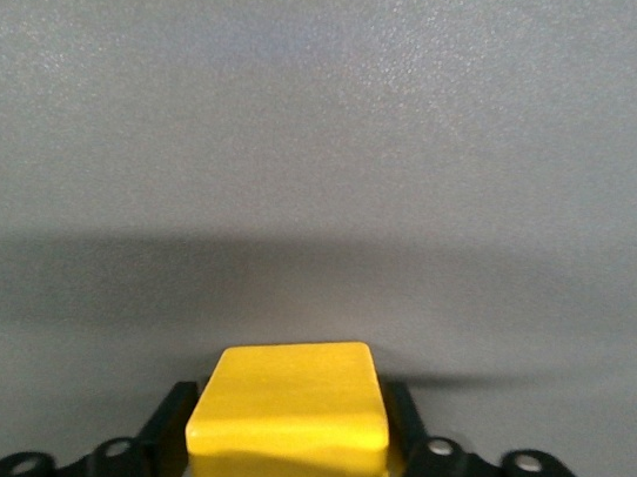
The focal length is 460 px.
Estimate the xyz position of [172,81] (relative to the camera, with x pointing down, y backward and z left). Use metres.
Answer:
(-0.048, -0.140, 0.045)

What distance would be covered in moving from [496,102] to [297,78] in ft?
0.206

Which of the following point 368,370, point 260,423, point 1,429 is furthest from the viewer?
point 1,429

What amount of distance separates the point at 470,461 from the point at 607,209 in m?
0.095

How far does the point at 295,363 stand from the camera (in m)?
0.141

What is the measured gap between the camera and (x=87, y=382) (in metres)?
0.155

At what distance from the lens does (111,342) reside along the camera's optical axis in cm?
15.3

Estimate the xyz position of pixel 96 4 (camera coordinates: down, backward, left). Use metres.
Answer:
(-0.070, -0.136, 0.067)

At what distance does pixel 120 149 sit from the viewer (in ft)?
0.469

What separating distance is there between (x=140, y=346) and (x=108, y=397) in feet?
0.075

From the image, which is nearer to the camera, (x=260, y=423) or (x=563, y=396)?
(x=260, y=423)

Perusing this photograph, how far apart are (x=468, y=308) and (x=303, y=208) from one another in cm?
6.6

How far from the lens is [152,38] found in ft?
0.452

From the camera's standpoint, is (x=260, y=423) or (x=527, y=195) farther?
(x=527, y=195)

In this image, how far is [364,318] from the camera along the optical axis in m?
0.155

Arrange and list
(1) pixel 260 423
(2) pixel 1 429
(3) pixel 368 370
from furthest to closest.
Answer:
(2) pixel 1 429, (3) pixel 368 370, (1) pixel 260 423

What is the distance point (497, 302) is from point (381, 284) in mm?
41

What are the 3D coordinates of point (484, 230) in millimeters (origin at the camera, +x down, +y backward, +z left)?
(-2, -151, -55)

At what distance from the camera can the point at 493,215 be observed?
0.493ft

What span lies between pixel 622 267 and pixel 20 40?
20.7 cm

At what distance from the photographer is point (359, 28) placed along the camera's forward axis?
139mm

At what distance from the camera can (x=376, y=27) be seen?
0.458ft

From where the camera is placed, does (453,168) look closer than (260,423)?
No
